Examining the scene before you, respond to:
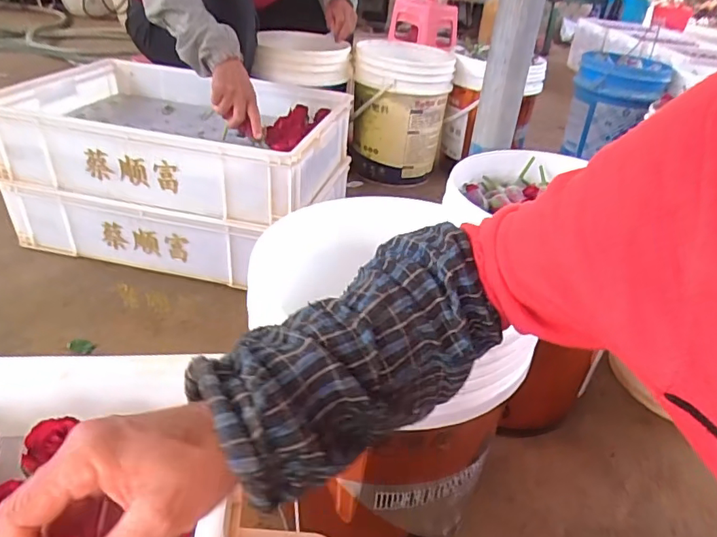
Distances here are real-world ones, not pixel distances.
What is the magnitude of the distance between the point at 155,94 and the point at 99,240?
44.4cm

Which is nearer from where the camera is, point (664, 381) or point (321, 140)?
point (664, 381)

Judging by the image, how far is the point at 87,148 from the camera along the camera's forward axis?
3.289 ft

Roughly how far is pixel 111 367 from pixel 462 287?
31.4cm

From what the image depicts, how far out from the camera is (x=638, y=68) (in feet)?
5.876

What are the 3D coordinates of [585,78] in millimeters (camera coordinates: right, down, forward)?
(803, -671, 1802)

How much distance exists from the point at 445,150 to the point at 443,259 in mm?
1480

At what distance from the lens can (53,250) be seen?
3.806ft

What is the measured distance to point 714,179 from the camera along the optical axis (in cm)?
19.5

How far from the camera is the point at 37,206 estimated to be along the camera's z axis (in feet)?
3.607

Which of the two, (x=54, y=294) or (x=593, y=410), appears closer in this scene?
(x=593, y=410)

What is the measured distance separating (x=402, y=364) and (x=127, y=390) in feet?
0.899

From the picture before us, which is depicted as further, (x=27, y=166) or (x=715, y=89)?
(x=27, y=166)

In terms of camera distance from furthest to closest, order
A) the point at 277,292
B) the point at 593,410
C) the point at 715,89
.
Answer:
the point at 593,410, the point at 277,292, the point at 715,89

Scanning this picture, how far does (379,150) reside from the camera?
1.628m

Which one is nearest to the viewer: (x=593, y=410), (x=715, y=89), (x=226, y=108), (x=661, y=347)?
(x=715, y=89)

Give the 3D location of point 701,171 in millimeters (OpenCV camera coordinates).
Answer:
(137, -39, 200)

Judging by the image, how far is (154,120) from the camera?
49.11 inches

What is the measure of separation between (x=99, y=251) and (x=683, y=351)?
1145 millimetres

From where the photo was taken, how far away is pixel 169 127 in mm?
1249

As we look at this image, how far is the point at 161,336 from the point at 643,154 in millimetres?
1044

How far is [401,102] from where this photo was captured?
1519 millimetres

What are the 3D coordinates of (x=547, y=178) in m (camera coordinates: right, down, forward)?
(0.313, -0.149, 0.846)
